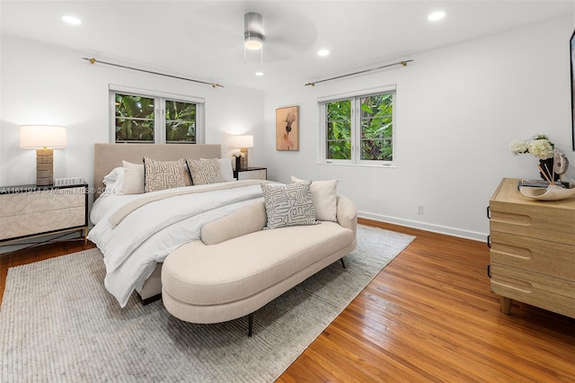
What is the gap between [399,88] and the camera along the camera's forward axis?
378 centimetres

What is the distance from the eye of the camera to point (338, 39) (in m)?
3.09

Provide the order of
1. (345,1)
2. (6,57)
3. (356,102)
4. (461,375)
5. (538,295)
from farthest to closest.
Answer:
(356,102) → (6,57) → (345,1) → (538,295) → (461,375)

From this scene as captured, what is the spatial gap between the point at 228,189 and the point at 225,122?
7.50ft

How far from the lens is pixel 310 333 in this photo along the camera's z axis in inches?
66.8

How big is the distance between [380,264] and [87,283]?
8.59 feet

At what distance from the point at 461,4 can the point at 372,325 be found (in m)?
2.76

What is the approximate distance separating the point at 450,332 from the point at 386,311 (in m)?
0.39

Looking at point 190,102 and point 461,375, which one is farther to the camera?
point 190,102

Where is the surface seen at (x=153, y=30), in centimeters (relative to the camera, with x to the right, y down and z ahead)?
(-138, -166, 282)

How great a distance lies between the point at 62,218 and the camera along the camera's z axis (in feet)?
9.76

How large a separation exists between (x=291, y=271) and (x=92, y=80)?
11.7ft

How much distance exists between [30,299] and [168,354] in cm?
139

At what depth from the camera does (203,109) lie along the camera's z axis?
4676mm

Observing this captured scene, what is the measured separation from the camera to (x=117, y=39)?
3021 millimetres

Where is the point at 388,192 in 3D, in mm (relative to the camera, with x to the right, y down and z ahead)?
(1493, 20, 4051)

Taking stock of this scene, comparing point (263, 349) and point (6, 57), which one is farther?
point (6, 57)

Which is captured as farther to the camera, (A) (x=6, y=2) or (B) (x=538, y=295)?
(A) (x=6, y=2)

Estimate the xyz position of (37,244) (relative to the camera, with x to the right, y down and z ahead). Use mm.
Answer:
(-2910, 622, 3189)

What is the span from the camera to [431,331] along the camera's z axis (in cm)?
170

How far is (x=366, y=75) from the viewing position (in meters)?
4.08

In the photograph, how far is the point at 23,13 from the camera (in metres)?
2.49

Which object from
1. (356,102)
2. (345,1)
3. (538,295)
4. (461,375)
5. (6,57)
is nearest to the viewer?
(461,375)
